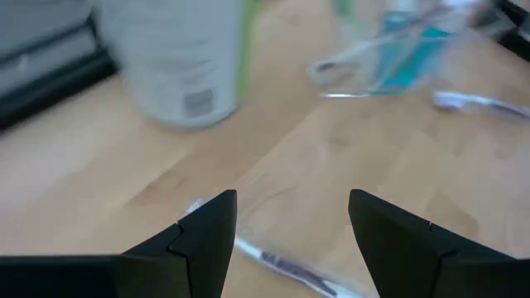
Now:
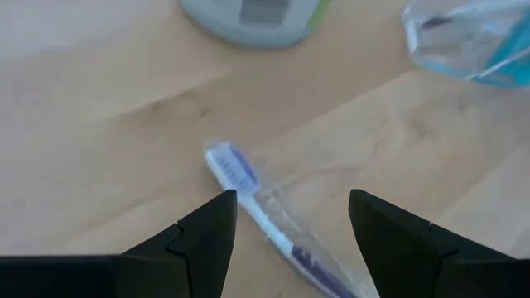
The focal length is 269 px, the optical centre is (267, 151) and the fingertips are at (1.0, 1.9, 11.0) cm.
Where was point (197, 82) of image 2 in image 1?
[171, 163]
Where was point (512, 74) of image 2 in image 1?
[395, 82]
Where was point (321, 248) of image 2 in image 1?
[282, 251]
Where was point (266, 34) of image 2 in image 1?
[206, 118]
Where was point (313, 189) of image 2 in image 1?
[267, 211]
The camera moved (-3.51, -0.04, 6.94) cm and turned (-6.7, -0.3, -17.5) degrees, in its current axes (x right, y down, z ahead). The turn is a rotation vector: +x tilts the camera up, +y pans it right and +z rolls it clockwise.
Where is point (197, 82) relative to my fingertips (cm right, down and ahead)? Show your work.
Same point in image 1: (171, 163)
Lens distortion: small
Without the rotation = (171, 163) rotated by (6.7, 0.3, 17.5) degrees = (177, 103)
Shift in y = 103 - 82 = 21 px
Pixels from centre = 103 - 151 = -48 px
Depth = (focal length * move down - pixels from centre * move ahead) / shift = (269 * (-0.04) - (-48) * 6.94) / 21 = (-10.76 - (-333.12)) / 21 = 322.36 / 21 = 15.4 cm
Right of the camera = (x - centre x) * depth / focal length = (197 - 267) * 15.4 / 269 = -4.0 cm
Down from the camera = (y - centre y) * depth / focal length = (82 - 151) * 15.4 / 269 = -4.0 cm
Offset = (right, down, depth) - fingertips = (-4.0, -4.0, 15.4) - (1.0, 1.9, 11.0) = (-5.0, -5.9, 4.4) cm
Between the fingers? no
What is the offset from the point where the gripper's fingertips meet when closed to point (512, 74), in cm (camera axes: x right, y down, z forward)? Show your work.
Same point in image 1: (395, 82)
Lens distortion: small
Without the rotation = (395, 82) rotated by (6.7, 0.3, 17.5) degrees = (421, 92)
Shift in x = 421 - 512 = -91 px
Pixels from centre = 421 - 267 = 154 px
Depth = (focal length * move right - pixels from centre * move ahead) / shift = (269 * (-3.51) - 154 * 6.94) / (-91) = (-944.19 - 1068.76) / (-91) = -2012.95 / (-91) = 22.1 cm
Right of the camera ≈ 20.4 cm
Down from the camera ≈ -6.5 cm
Offset = (right, down, depth) - fingertips = (20.4, -6.5, 22.1) - (1.0, 1.9, 11.0) = (19.4, -8.4, 11.1) cm
Between the fingers? no
